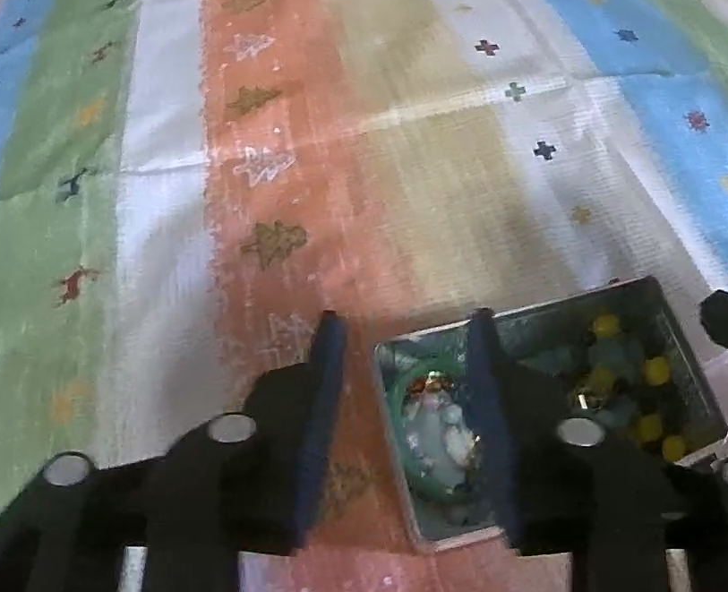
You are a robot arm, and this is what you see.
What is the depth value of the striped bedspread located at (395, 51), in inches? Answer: 16.2 inches.
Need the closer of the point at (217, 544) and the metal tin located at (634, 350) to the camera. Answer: The point at (217, 544).
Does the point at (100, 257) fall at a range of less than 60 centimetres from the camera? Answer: Yes.
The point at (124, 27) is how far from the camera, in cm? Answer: The camera is 44.7 centimetres from the point at (124, 27).
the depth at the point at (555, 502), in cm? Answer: It's roughly 7.5 centimetres from the lens.
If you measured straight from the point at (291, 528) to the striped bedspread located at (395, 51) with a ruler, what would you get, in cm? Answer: Around 40.8 centimetres.
